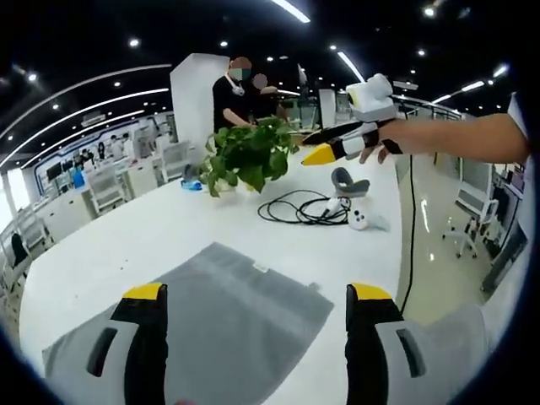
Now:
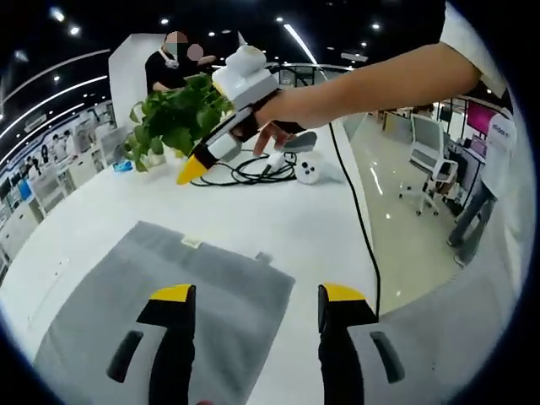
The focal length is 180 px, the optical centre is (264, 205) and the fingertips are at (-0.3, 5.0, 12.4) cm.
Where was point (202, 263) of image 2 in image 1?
[267, 285]
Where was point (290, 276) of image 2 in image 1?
[331, 302]
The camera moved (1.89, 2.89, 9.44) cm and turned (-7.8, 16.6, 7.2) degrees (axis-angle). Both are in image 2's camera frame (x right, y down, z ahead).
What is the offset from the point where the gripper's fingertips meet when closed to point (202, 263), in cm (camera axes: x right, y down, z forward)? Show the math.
Match in image 1: (267, 285)
Lens distortion: too large to triangulate
Depth by eye ≈ 25.2 cm
Right of the camera ≈ -9.5 cm
Down from the camera ≈ 8.8 cm
Offset = (right, down, depth) − fingertips = (-9.5, 8.8, 25.2) − (-0.3, 5.0, 12.4) = (-9.2, 3.8, 12.8) cm
Between the fingers? no
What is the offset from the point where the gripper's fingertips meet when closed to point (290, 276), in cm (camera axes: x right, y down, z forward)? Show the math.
Match in image 1: (331, 302)
Lens distortion: too large to triangulate
Depth by eye ≈ 23.1 cm
Right of the camera ≈ 3.5 cm
Down from the camera ≈ 9.7 cm
Offset = (right, down, depth) − fingertips = (3.5, 9.7, 23.1) − (-0.3, 5.0, 12.4) = (3.8, 4.7, 10.7) cm
Between the fingers? no
